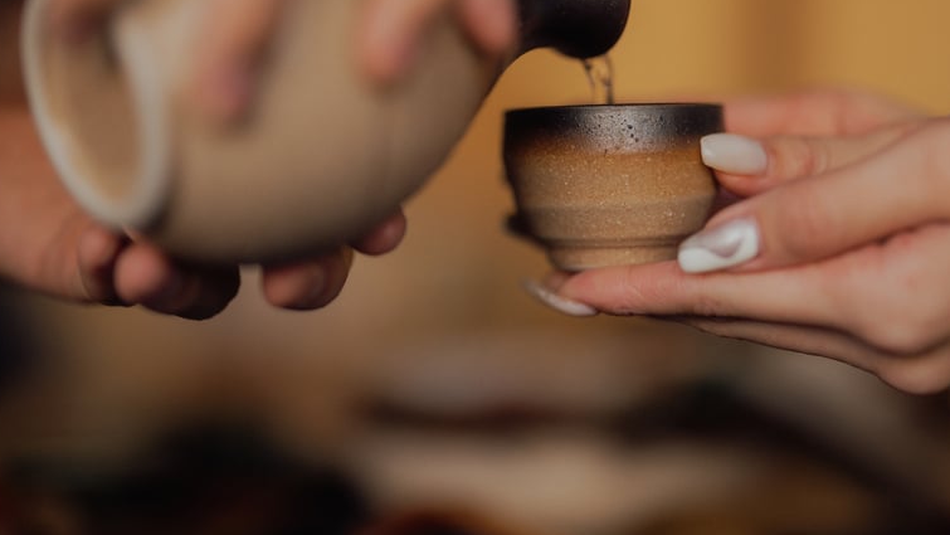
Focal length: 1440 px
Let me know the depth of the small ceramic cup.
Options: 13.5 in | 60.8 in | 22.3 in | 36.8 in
13.5 in
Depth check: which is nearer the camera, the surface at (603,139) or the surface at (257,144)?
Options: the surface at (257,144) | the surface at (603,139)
the surface at (257,144)
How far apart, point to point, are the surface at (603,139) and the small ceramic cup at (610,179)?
0.4 in
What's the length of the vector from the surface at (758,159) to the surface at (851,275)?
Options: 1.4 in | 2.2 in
1.4 in
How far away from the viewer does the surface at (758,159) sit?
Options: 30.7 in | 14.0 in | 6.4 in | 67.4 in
14.0 in
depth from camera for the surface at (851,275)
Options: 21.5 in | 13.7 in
13.7 in
